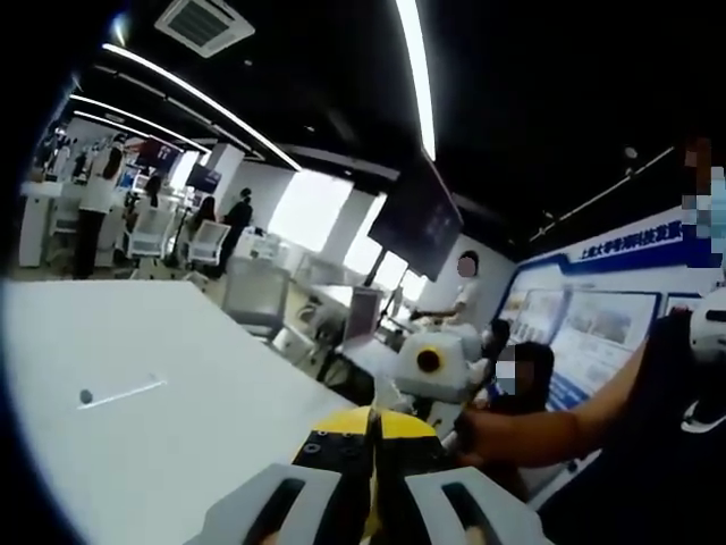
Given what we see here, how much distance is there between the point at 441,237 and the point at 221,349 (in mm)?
972

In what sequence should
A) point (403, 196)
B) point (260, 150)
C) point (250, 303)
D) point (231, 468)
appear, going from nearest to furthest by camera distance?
1. point (231, 468)
2. point (403, 196)
3. point (250, 303)
4. point (260, 150)

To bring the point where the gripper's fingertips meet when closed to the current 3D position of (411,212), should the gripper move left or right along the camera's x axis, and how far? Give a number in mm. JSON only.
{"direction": "right", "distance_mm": 123}

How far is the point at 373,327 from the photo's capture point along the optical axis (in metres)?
1.121

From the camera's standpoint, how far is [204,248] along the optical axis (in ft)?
7.646

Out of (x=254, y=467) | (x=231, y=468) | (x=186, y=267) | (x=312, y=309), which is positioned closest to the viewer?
(x=231, y=468)

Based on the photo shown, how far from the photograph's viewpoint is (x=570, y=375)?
128.8cm

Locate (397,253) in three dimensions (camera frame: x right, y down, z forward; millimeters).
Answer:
(76, -148, 823)

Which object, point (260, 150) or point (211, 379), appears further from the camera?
point (260, 150)

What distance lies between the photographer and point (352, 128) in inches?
115.48

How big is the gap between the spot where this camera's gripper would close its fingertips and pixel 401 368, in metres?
0.091

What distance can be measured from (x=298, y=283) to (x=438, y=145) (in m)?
3.424

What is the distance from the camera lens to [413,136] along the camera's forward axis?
8.603 ft

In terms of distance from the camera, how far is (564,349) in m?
1.547

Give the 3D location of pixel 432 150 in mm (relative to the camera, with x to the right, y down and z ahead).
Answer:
(579, -1483, 2066)

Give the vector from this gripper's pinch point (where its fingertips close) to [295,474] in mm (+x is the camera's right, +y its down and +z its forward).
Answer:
(-22, 3, -70)

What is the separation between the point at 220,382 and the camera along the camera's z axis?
0.520 meters

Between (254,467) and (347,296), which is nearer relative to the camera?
(254,467)

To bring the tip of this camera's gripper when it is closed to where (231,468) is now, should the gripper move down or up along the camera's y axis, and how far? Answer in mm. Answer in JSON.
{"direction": "down", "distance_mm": 277}

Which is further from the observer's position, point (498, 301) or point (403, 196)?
point (498, 301)

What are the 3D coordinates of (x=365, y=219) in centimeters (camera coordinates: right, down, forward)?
(-20.5, -159.7, 482.4)

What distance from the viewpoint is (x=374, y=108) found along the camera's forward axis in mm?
2252

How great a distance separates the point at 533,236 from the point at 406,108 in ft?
8.982

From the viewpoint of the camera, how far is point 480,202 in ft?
11.139

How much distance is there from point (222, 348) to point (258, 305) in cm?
70.9

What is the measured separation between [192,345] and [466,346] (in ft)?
2.458

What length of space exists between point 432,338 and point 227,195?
728.5cm
